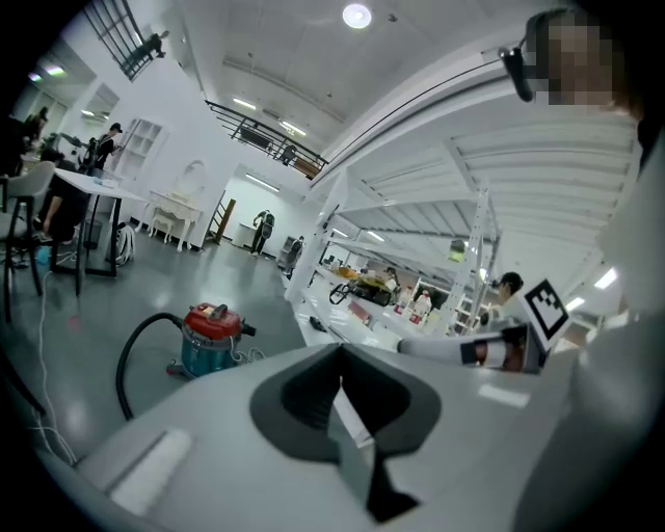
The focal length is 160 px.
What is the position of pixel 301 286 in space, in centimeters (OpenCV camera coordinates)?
(-55.0, 32.6, 238.7)

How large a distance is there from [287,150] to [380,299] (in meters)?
5.439

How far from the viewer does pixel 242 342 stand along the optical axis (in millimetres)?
1109

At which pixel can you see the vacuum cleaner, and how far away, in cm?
[210,339], 58.1 cm

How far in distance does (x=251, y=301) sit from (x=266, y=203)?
4405 millimetres

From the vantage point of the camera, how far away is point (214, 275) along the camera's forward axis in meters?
1.974

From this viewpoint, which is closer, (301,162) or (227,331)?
(227,331)

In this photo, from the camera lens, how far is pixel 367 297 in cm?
116.5

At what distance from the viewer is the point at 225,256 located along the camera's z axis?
3131 millimetres

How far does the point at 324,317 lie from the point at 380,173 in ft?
8.349

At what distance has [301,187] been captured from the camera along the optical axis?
15.146ft

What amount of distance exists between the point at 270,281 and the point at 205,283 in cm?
145.8

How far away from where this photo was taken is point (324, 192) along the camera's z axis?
4012 mm

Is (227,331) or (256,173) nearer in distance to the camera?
(227,331)

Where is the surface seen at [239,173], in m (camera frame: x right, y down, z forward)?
(-3.283, -3.103, 4.332)

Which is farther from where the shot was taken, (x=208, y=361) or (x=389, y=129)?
(x=389, y=129)

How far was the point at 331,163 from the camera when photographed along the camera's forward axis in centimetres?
297.4

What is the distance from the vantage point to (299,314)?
2.380m
